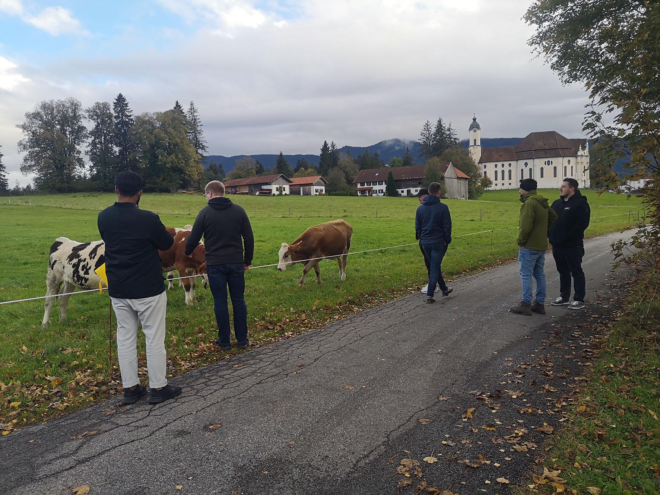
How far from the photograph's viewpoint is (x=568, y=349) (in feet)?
20.2

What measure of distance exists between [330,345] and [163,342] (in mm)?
2705

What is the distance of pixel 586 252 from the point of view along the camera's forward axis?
55.5ft

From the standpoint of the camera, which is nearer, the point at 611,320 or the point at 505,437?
the point at 505,437

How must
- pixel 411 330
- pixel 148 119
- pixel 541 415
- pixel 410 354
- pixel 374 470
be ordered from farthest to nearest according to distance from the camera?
pixel 148 119 → pixel 411 330 → pixel 410 354 → pixel 541 415 → pixel 374 470

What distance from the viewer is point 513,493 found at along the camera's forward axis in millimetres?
3160

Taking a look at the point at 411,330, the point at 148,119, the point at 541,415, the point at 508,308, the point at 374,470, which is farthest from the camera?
the point at 148,119

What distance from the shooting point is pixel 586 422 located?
4.01 metres

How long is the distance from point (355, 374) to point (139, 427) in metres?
2.64

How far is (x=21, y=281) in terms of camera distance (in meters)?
12.9

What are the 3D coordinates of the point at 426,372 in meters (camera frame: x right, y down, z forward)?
(1.29, 1.67, 5.46)

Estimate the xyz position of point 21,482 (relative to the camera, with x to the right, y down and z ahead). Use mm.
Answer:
(-2616, 1987, 3457)

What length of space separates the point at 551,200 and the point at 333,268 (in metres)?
77.1

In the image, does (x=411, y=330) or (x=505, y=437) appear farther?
(x=411, y=330)

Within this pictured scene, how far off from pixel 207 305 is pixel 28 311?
4.28m

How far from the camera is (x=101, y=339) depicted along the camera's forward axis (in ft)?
23.4

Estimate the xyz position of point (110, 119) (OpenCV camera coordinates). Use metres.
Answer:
(-42.01, -24.63, 78.25)

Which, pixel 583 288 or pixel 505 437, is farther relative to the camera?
pixel 583 288

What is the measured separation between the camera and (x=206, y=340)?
704 cm

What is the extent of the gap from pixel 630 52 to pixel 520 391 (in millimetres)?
6671

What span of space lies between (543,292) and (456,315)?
1821 millimetres

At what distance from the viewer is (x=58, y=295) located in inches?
292

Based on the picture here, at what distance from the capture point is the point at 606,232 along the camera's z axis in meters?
26.0
